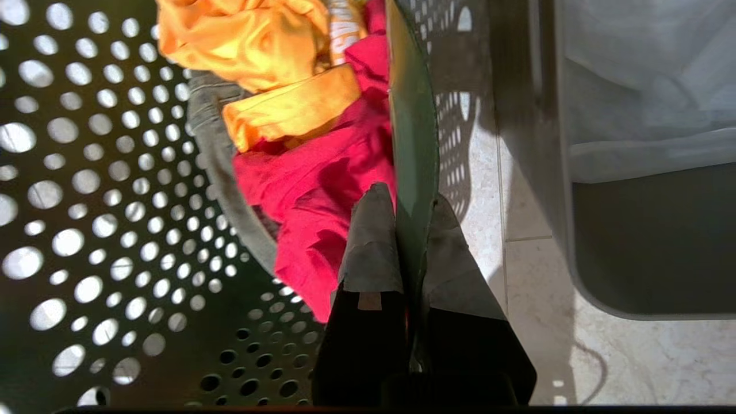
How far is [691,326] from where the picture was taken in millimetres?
416

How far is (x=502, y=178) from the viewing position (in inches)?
15.94

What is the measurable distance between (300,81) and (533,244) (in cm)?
30.9

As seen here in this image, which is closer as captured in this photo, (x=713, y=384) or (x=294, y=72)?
(x=294, y=72)

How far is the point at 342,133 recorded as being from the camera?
10.97 inches

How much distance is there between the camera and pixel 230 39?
0.906 feet

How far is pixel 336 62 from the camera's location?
0.292 metres

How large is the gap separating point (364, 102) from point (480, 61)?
0.517ft

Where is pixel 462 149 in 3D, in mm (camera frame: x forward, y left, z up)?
(403, -102, 63)

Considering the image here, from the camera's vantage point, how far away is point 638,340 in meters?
0.431

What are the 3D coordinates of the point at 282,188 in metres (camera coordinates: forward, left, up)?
(0.283, 0.066, 0.014)

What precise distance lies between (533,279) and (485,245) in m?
0.071

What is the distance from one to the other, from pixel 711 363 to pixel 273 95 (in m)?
0.558

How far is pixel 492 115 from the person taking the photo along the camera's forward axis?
0.387 metres

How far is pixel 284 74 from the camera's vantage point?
28.3 cm

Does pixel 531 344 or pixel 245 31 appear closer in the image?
pixel 245 31

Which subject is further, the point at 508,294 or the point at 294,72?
the point at 508,294

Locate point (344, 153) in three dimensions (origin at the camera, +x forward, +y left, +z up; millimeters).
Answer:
(284, 18, 41)

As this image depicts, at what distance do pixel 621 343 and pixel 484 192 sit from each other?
25.0 centimetres

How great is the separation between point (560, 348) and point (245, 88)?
460 millimetres

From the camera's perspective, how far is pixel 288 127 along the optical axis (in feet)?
0.986
